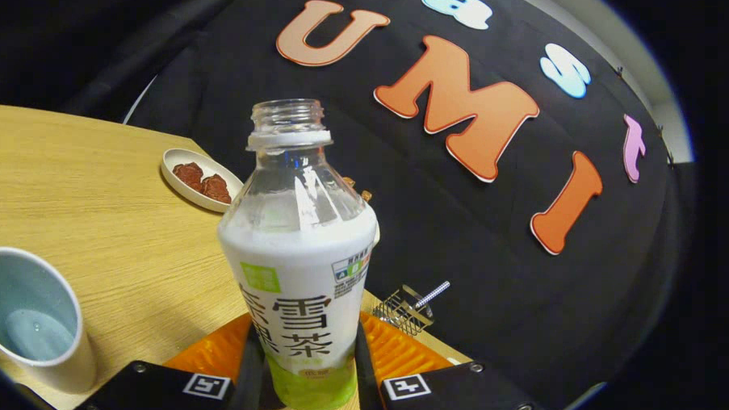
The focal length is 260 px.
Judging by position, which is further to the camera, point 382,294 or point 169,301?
point 382,294

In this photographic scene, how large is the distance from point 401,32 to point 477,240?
2.042ft

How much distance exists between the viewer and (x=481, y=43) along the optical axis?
0.538 m

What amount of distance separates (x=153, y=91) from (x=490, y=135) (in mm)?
1092

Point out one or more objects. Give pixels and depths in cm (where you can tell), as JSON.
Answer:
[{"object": "white-and-green label", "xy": [299, 266], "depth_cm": 7.1}, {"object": "light wooden table", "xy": [94, 211], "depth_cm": 17.8}, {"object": "pale blue ceramic cup", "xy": [31, 320]}]

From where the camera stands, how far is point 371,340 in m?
0.111

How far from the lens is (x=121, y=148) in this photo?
0.955 feet

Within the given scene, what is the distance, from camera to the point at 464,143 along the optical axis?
1.772 feet

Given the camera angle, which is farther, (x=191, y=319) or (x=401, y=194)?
(x=401, y=194)

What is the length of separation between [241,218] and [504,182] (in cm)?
58.3

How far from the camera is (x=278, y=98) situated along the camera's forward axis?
0.609 meters

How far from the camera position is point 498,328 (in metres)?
0.543

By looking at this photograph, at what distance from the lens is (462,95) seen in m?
0.539

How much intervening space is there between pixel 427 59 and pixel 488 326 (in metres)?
0.758

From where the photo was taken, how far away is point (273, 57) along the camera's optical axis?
2.015 feet

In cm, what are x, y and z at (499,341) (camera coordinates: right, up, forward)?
(38.2, -40.2, 54.3)

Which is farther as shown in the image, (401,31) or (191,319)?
(401,31)

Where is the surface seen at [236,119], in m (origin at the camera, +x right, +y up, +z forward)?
(-0.342, 0.276, 0.630)
